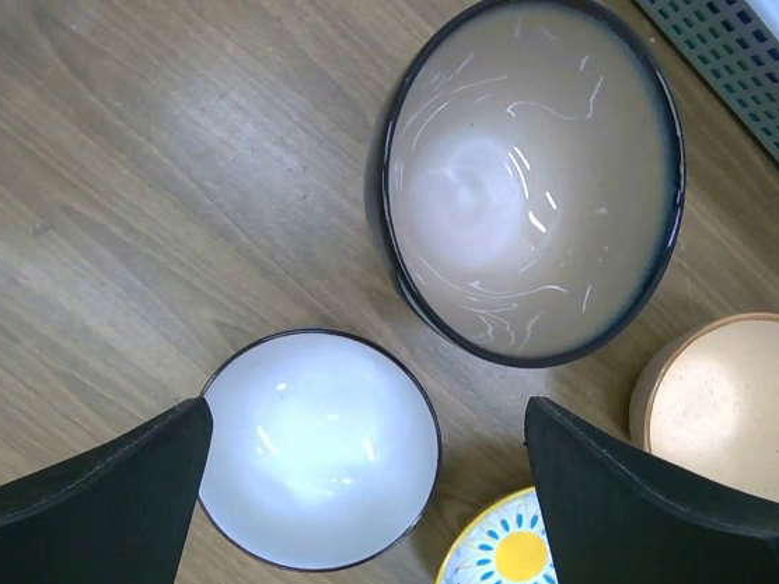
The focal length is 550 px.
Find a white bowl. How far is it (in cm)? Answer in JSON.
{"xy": [322, 462], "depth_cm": 30.4}
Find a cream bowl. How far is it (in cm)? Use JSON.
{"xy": [730, 402], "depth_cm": 31.7}
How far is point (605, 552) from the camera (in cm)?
9.4
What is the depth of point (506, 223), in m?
0.222
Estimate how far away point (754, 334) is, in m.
0.272
